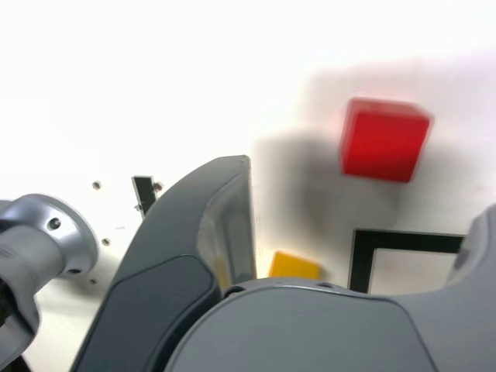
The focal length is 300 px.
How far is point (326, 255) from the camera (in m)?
0.261
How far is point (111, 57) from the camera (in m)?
0.226
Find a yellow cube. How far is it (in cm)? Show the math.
Position in the image: (294, 266)
Edge pixels: (271, 263), (320, 266)
Span in pixels = sqrt((320 - 271)^2 + (266 - 263)^2) = 49 px
Actual span ≈ 4.3 cm
Distance from the camera = focal length * actual span / span in pixels = 300 * 4.3 / 49 = 26.3 cm
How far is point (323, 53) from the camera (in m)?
0.193
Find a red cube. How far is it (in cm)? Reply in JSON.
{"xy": [386, 140], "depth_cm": 16.8}
